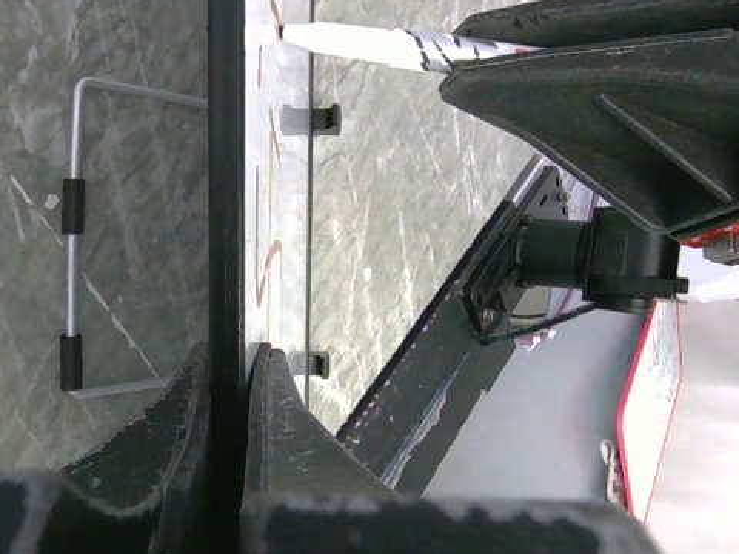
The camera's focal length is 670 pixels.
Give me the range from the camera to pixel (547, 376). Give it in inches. Somewhere near 29.6 inches.
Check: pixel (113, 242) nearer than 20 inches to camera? Yes.
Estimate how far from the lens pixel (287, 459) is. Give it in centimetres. 8.3 centimetres or so.
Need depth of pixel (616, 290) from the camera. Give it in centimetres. Approximately 57.2 centimetres.
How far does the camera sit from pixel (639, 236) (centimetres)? 56.3 centimetres from the camera.
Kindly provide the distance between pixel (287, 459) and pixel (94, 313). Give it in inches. 10.4 inches or so.
